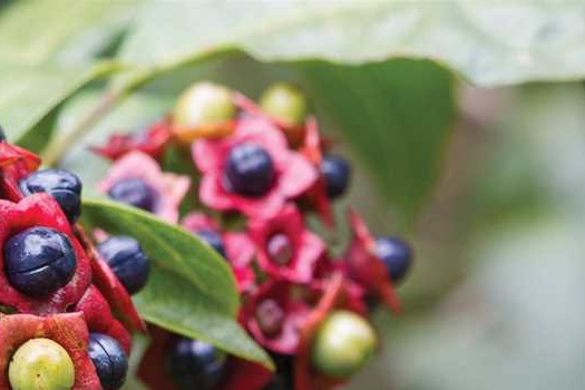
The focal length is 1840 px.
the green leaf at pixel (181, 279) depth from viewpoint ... 8.7 inches
